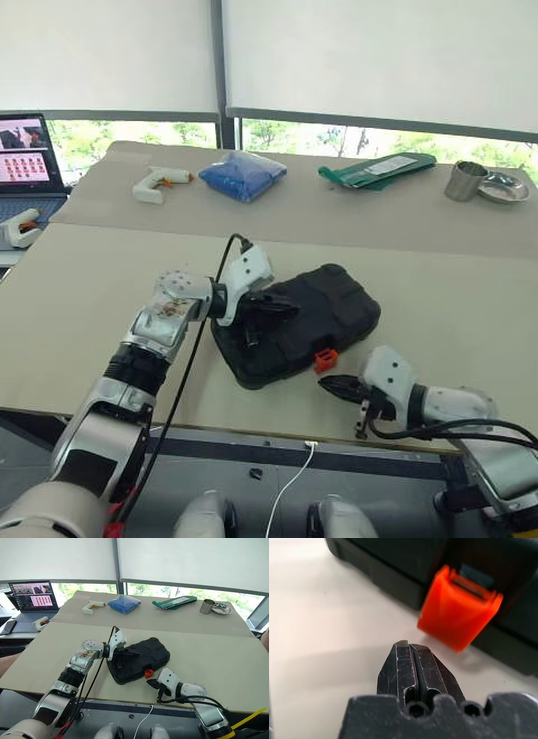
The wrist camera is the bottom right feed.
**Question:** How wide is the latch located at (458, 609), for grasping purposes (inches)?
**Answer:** 1.1

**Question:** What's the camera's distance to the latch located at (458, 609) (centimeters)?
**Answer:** 7.9

